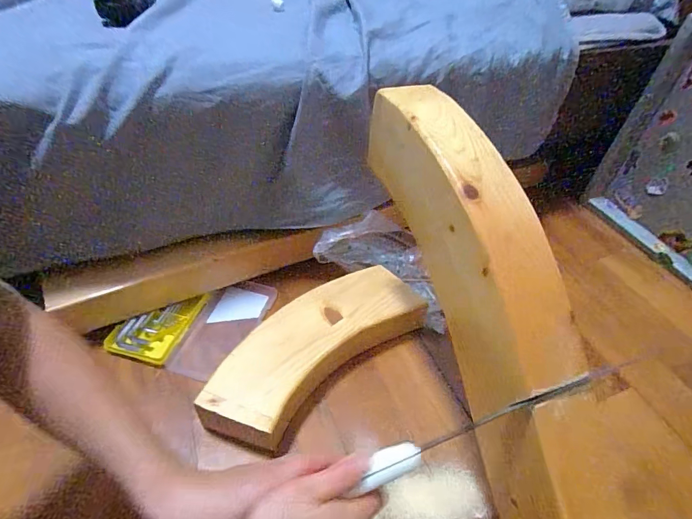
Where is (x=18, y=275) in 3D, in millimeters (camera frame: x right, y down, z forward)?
(-413, 20, 510)

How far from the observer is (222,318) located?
656mm

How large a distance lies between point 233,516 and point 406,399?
0.336 meters

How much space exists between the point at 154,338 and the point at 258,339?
7.02 inches

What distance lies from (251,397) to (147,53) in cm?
42.9

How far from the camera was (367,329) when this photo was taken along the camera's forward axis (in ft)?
1.944

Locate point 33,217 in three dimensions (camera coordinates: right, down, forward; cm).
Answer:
(-38.0, -5.1, 49.2)

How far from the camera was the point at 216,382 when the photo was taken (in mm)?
510

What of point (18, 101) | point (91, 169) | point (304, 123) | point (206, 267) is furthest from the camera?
point (206, 267)

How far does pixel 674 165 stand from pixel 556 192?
0.225 meters

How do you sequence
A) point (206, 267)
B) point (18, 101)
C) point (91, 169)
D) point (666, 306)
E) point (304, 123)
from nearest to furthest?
1. point (18, 101)
2. point (91, 169)
3. point (304, 123)
4. point (206, 267)
5. point (666, 306)

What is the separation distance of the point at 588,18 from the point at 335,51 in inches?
20.26

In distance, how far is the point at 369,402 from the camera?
58.6 cm

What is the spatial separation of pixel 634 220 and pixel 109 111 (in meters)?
0.960

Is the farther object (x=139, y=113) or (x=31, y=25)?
(x=31, y=25)

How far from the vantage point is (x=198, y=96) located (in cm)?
48.5

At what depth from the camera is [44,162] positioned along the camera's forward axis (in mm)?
462

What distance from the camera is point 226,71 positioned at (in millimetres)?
502

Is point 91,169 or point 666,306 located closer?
point 91,169

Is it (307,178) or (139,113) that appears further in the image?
(307,178)

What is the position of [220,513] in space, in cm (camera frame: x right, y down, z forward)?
(-9.5, 19.1, 30.4)

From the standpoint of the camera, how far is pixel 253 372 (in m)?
0.524

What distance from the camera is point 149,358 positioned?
0.593m
